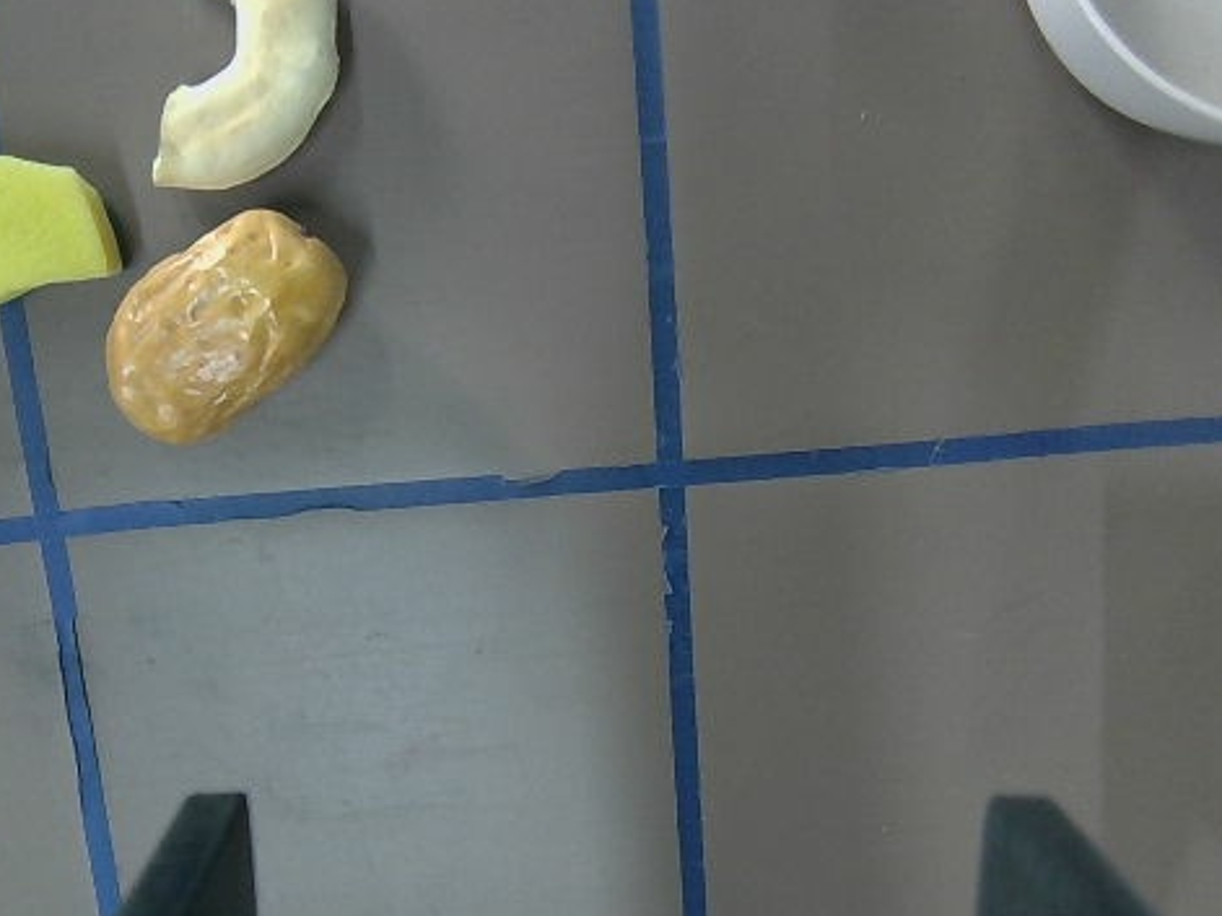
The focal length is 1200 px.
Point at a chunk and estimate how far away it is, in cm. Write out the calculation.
Position in the image: (227, 323)
Opposite edges: (114, 403), (326, 244)
Size in pixels = √((326 − 114)² + (403 − 244)²) = 265 px
Real size ≈ 9.2 cm
Distance = focal length × real size / size in pixels = 1200 × 9.2 / 265 = 41.7 cm
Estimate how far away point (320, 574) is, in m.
0.461
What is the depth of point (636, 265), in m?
0.440
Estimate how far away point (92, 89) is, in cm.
43.4
